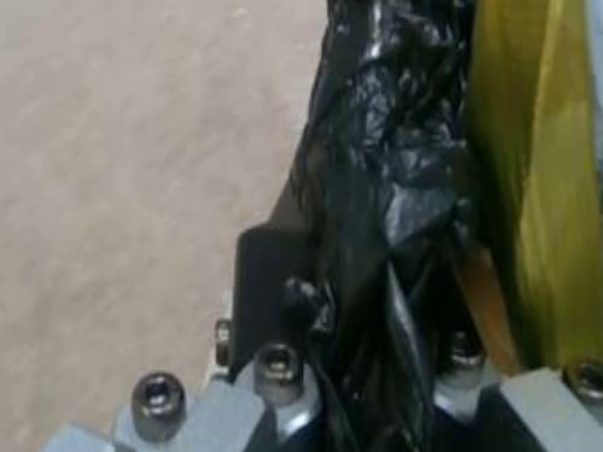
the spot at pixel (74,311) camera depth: 51.2 cm
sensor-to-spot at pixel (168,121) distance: 58.9 cm
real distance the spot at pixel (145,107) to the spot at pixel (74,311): 17.8 cm
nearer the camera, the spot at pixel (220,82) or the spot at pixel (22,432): the spot at pixel (22,432)
